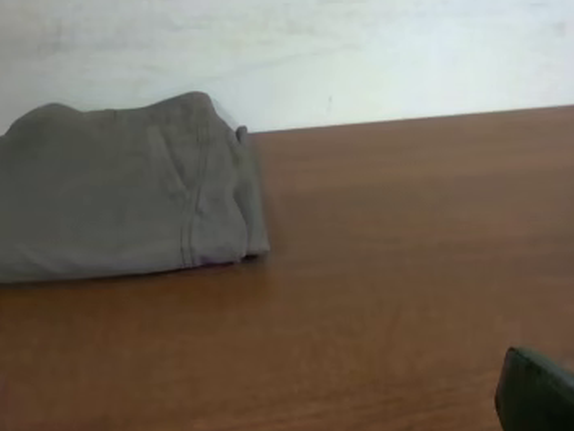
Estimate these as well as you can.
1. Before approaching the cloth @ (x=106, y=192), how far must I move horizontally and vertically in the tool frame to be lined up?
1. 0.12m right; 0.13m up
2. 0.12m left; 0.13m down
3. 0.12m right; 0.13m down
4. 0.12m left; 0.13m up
2
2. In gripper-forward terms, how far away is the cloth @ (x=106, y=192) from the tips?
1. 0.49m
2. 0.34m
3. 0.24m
2
